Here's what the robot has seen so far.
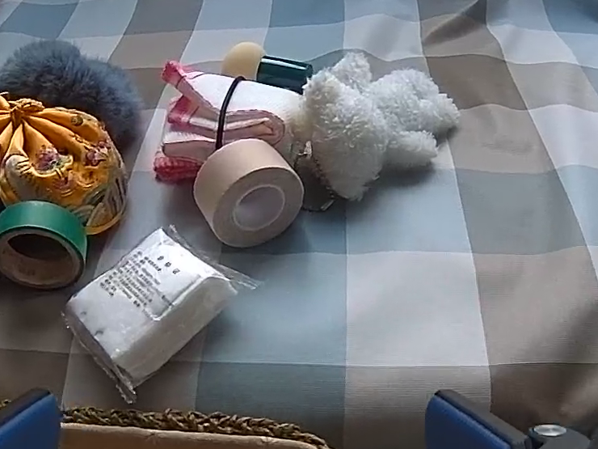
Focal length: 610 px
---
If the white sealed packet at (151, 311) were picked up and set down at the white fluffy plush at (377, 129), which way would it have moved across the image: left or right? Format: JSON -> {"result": "right"}
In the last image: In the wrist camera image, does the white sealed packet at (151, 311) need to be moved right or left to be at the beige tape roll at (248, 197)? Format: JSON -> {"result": "right"}
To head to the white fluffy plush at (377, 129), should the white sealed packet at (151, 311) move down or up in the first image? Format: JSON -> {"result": "up"}
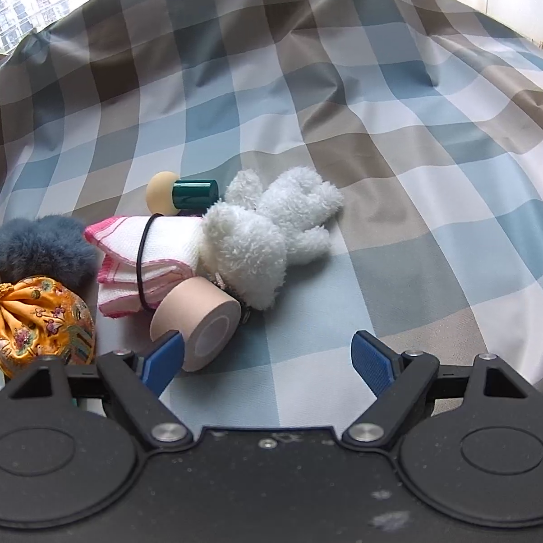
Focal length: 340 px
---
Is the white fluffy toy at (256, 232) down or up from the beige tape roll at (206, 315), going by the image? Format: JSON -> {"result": "up"}
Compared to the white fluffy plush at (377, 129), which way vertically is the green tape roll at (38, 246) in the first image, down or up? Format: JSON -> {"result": "down"}
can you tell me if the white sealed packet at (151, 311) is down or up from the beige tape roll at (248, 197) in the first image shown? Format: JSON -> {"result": "down"}
